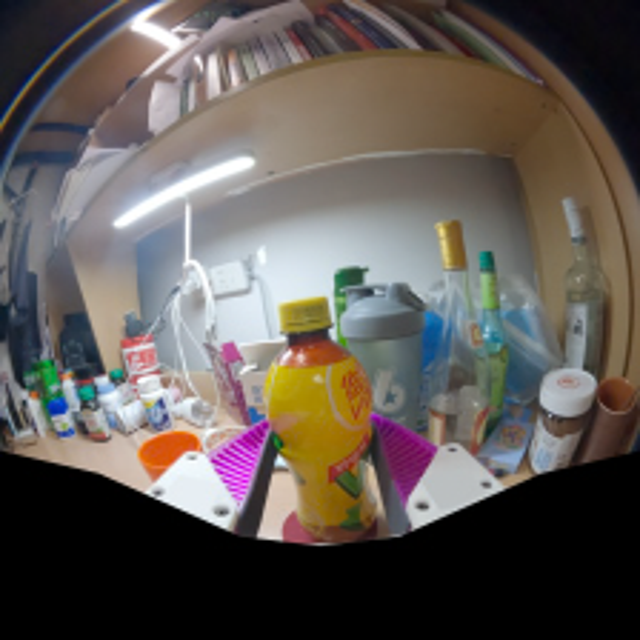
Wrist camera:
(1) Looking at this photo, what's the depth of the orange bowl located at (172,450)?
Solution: 21.5 centimetres
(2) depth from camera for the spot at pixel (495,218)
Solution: 45.9 centimetres
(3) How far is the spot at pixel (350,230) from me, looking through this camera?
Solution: 54.7 centimetres
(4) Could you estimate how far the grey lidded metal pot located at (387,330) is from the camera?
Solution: 22.3 centimetres
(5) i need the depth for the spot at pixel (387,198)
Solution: 51.9 centimetres
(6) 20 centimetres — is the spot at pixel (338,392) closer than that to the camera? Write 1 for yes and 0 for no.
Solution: 1
